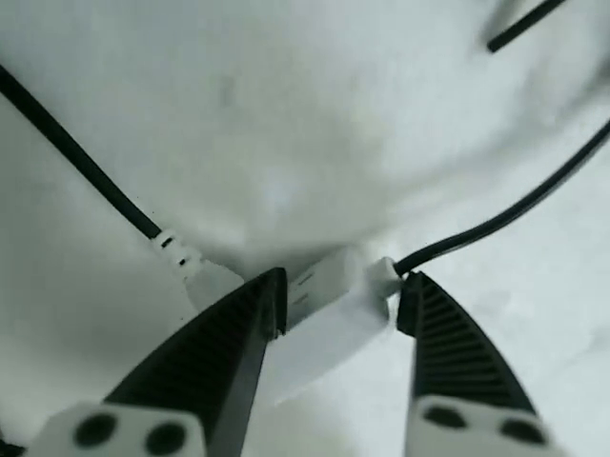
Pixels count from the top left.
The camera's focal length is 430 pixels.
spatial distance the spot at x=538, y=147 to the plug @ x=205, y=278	0.11 m
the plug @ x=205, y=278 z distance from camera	0.14 m
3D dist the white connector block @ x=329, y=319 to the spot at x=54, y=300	0.10 m
